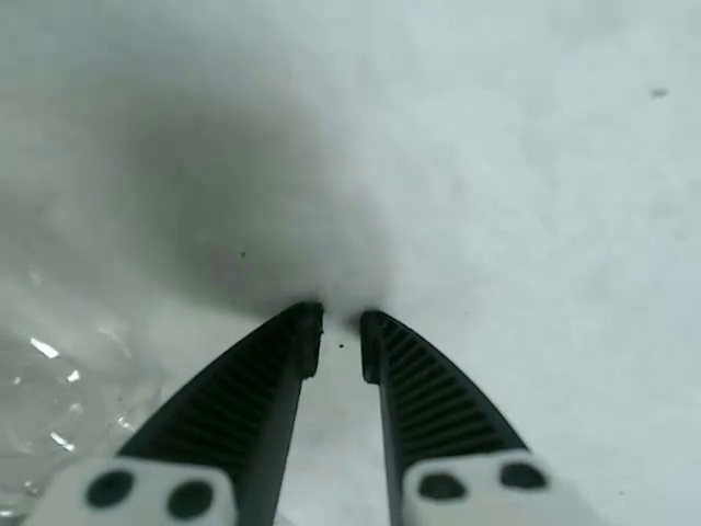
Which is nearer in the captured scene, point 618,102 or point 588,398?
point 618,102

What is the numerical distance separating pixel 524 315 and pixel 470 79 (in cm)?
6.6

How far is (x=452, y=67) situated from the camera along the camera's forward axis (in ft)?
0.32

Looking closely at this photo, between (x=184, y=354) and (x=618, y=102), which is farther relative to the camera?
(x=184, y=354)

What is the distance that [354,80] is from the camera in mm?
99

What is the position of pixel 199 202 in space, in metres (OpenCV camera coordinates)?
(-0.038, -0.014, 0.117)

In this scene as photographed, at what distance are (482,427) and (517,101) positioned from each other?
0.211 ft

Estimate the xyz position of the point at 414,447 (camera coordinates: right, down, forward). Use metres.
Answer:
(0.009, 0.032, 0.086)

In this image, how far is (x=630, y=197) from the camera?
0.11m

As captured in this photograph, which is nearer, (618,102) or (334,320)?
(618,102)

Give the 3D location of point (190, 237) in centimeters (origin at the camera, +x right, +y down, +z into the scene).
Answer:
(-4.3, -0.6, 12.3)

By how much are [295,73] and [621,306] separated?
10.0 centimetres

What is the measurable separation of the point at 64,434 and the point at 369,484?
10.7 centimetres

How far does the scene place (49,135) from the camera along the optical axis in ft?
0.35

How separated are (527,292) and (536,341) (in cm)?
1.9

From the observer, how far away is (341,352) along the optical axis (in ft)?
0.48

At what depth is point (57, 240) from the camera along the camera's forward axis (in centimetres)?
12.3

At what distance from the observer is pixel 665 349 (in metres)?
0.14

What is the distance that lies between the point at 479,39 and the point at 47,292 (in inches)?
4.80

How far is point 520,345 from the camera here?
5.55 inches

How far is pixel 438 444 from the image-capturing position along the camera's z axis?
8.6 cm
